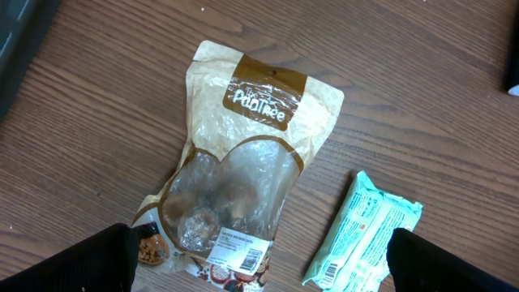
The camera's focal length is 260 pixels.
- what's the x/y/z offset of the teal packet from the fingertips in cm? camera axes: x right, y down, z forward
= (9.0, 8.9, 16.7)
